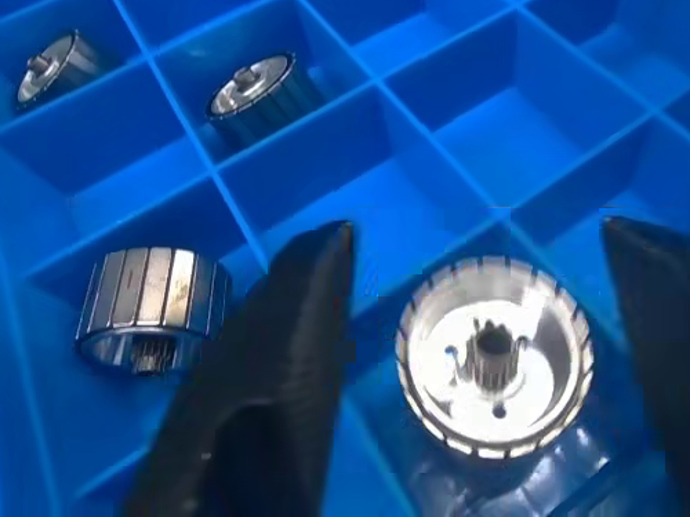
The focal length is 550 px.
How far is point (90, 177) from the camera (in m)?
0.185
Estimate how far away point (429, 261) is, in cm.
12.8
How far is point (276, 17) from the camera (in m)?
0.189
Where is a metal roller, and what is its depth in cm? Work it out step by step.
Pixel: (156, 302)
Endpoints: (135, 374), (171, 248)
Apparent span = √((171 − 135)² + (374 − 248)²) = 131 px
Real span ≈ 3.3 cm
Depth = focal length × real span ÷ apparent span = 550 × 3.3 ÷ 131 = 13.9 cm
